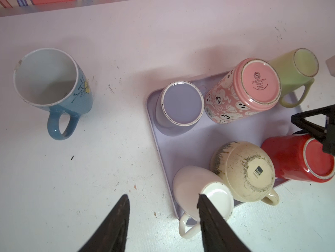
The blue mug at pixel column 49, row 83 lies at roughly 0.237 metres from the camera.
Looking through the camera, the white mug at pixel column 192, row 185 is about 0.220 metres away.
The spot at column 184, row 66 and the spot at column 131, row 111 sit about 0.166 metres from each other.
